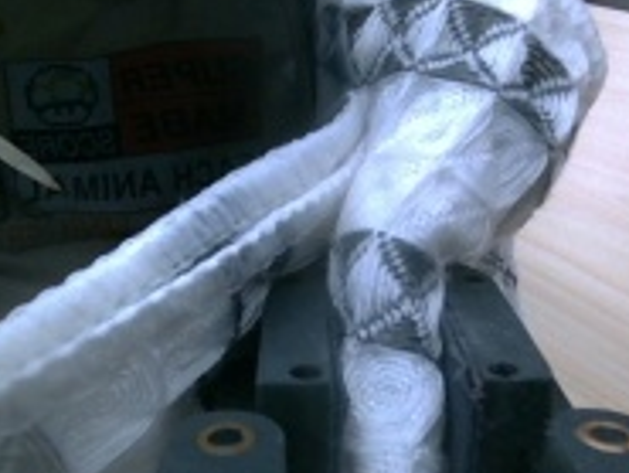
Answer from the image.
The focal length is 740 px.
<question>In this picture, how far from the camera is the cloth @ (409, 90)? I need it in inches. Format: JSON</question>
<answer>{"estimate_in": 4.1}</answer>
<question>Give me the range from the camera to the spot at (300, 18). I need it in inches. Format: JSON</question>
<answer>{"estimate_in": 4.8}</answer>
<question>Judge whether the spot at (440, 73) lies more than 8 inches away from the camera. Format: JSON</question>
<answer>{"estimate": false}</answer>
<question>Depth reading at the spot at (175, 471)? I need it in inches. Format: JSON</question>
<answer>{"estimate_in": 2.5}</answer>
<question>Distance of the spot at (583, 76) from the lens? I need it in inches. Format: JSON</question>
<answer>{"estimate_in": 4.1}</answer>
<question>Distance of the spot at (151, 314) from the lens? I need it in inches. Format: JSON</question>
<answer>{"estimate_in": 3.5}</answer>
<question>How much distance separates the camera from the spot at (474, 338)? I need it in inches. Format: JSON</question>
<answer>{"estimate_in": 3.2}</answer>
